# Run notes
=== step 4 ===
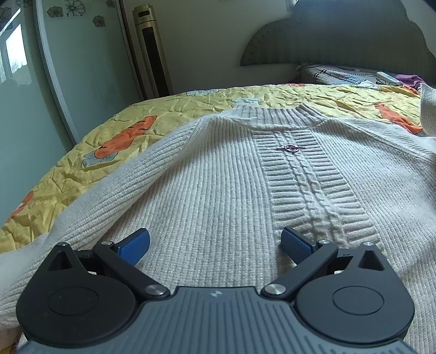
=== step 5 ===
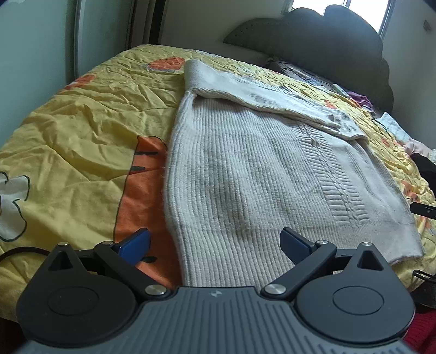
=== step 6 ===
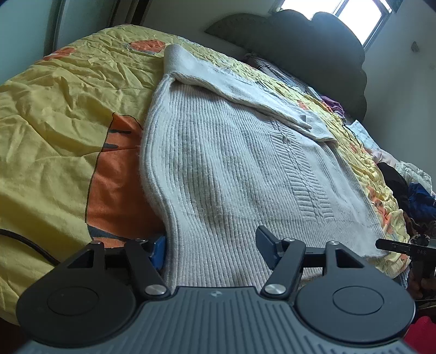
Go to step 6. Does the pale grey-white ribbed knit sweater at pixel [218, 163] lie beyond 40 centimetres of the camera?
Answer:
no
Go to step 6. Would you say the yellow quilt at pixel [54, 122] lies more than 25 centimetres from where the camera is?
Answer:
no
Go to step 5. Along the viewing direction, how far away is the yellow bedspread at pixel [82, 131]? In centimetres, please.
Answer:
21.6
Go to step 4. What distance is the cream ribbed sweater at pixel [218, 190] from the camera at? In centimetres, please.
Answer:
20.1
